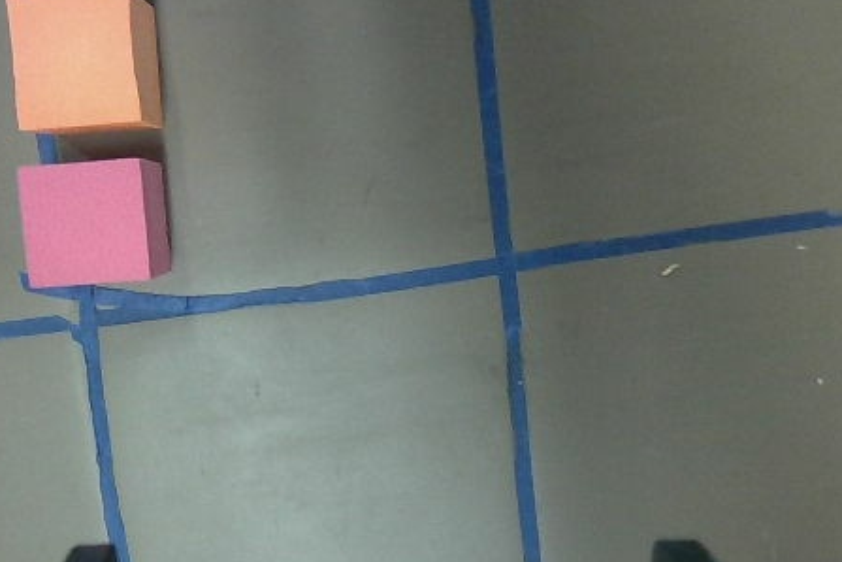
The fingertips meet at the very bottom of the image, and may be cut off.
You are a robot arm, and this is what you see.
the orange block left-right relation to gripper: Left
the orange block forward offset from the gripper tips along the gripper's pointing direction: 11 inches
